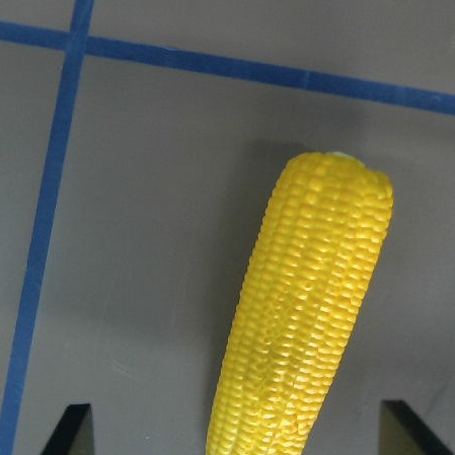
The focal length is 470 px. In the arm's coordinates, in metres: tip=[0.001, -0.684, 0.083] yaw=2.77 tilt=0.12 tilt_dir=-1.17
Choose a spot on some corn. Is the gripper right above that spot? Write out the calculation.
Corn: at (326, 220)
Where the gripper would land: (232, 378)
Offset right in the image ≈ 0.038 m
Offset up in the image ≈ 0.066 m
Image right, in the arm's axes = (cos(yaw), sin(yaw)) = (cos(2.77), sin(2.77)) = (-0.932, 0.363)
Image up, in the arm's axes = (-sin(yaw), cos(yaw)) = (-0.363, -0.932)
Move = offset right × image right + offset up × image up = 0.038 × (-0.932, 0.363) + 0.066 × (-0.363, -0.932) = (-0.059, -0.048) m
Goal = tip + move = (0.001, -0.684) + (-0.059, -0.048) = (-0.058, -0.732) m
Length of the move = √((-0.059)² + (-0.048)²) = 0.076 m
Lined up (within 0.02 m)? 0.076 ≥ 0.02, so no
